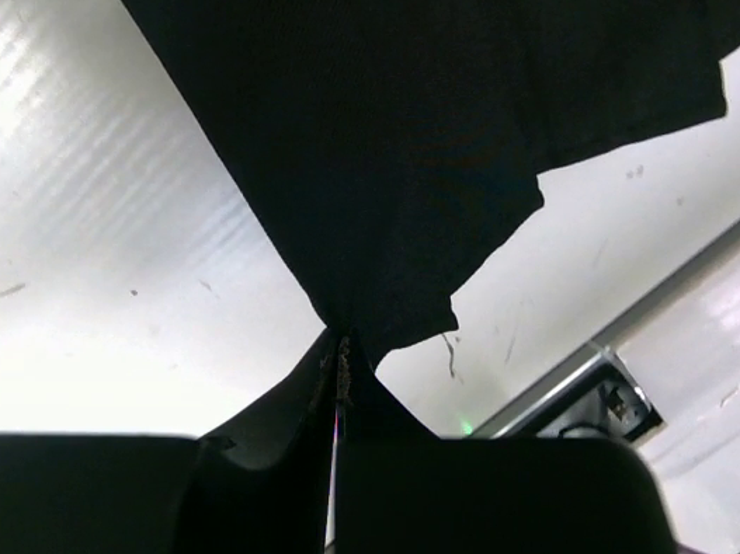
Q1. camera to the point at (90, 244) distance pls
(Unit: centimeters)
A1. 19.4 centimeters

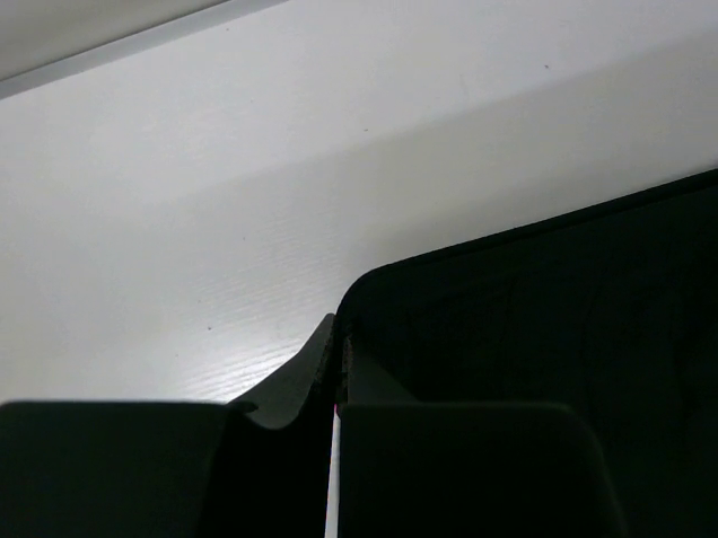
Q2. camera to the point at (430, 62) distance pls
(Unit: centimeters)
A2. 29.3 centimeters

